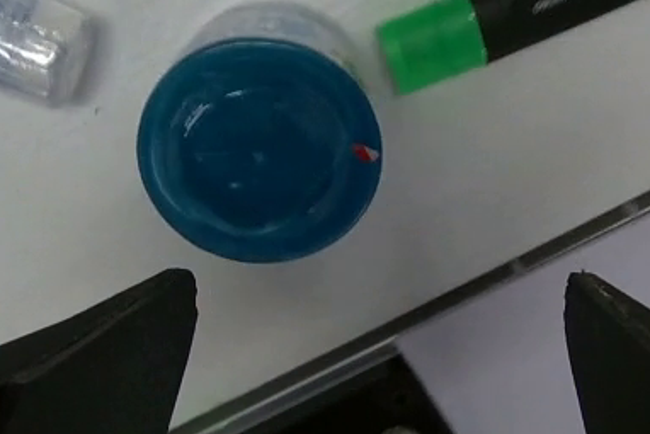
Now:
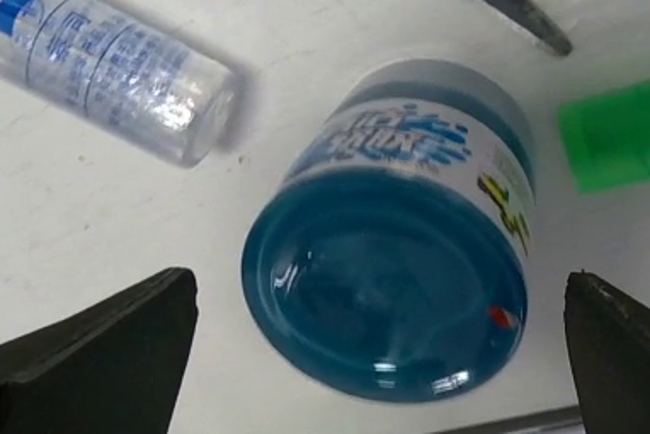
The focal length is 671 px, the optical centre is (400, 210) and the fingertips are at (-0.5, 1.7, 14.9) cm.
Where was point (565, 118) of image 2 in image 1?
[383, 34]
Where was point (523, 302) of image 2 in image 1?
[379, 141]
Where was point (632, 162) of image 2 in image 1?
[439, 63]
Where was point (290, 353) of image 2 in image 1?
[192, 230]
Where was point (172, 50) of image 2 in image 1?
out of view
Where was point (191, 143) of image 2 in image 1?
[57, 79]
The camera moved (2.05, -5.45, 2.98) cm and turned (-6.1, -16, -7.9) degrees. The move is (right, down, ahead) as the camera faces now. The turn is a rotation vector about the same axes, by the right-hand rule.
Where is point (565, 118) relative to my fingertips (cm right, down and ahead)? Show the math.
Same point in image 1: (383, 34)
Lens distortion: small
With the camera's turn undone = (383, 34) rotated by (6.1, 16, 7.9) degrees = (609, -41)
Parallax in y = -41 - 118 = -159 px
Pixels from centre = -41 - 210 = -251 px
Depth = (focal length × move down - pixels from centre × move ahead) / parallax = (671 × (-5.45) - (-251) × 2.98) / (-159) = (-3656.95 - (-747.98)) / (-159) = -2908.97 / (-159) = 18.3 cm
Right of the camera = (x - centre x) × depth / focal length = (565 - 400) × 18.3 / 671 = 4.5 cm
Down from the camera = (y - centre y) × depth / focal length = (118 - 210) × 18.3 / 671 = -2.5 cm
From the fingertips = (right, down, depth) - fingertips = (4.5, -2.5, 18.3) - (-0.5, 1.7, 14.9) = (5.0, -4.2, 3.4) cm
Between the fingers? no
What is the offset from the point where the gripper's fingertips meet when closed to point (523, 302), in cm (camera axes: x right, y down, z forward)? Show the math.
Same point in image 1: (379, 141)
Lens distortion: small
With the camera's turn undone = (379, 141) rotated by (6.1, 16, 7.9) degrees = (586, 75)
Parallax in y = 75 - 302 = -227 px
Pixels from centre = 75 - 210 = -135 px
Depth = (focal length × move down - pixels from centre × move ahead) / parallax = (671 × (-5.45) - (-135) × 2.98) / (-227) = (-3656.95 - (-402.3)) / (-227) = -3254.65 / (-227) = 14.3 cm
Right of the camera = (x - centre x) × depth / focal length = (523 - 400) × 14.3 / 671 = 2.6 cm
Down from the camera = (y - centre y) × depth / focal length = (302 - 210) × 14.3 / 671 = 2.0 cm
From the fingertips = (right, down, depth) - fingertips = (2.6, 2.0, 14.3) - (-0.5, 1.7, 14.9) = (3.1, 0.3, -0.6) cm
Between the fingers? maybe
